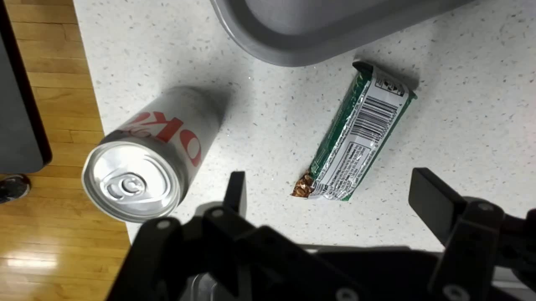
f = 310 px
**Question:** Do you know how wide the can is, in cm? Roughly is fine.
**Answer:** 5 cm

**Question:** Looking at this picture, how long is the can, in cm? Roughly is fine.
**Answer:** 11 cm

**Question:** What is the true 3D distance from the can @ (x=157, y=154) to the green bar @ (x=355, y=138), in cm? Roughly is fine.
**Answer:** 15 cm

